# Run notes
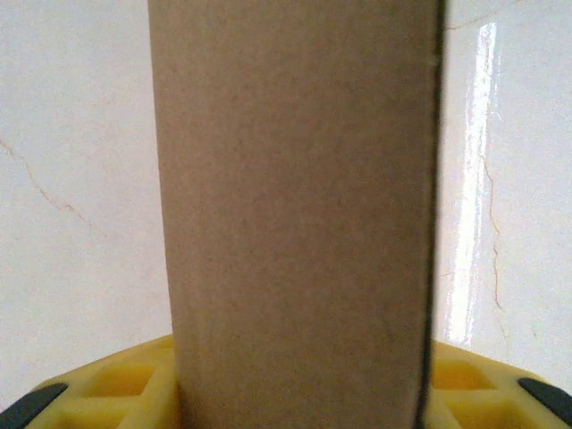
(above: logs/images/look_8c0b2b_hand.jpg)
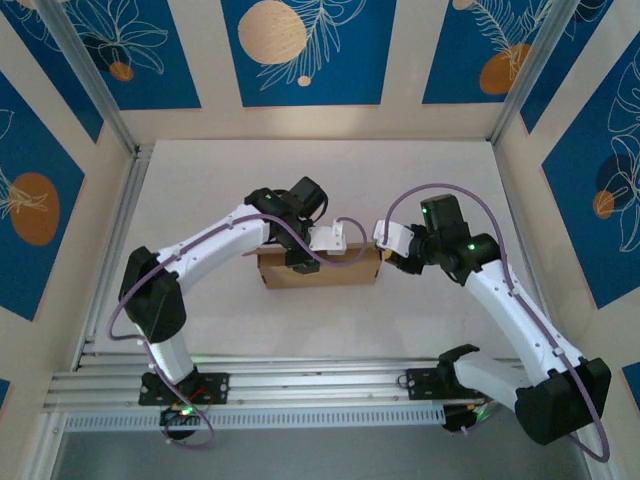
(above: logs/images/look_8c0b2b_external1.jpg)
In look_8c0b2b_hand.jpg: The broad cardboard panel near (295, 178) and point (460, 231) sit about 20 cm from each other.
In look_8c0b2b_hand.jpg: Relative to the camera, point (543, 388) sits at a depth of 6 cm.
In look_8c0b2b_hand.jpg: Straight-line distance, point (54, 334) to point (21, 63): 18 cm.
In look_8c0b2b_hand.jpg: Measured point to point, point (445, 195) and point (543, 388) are 17 cm apart.
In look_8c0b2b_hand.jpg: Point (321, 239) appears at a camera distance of 5 cm.
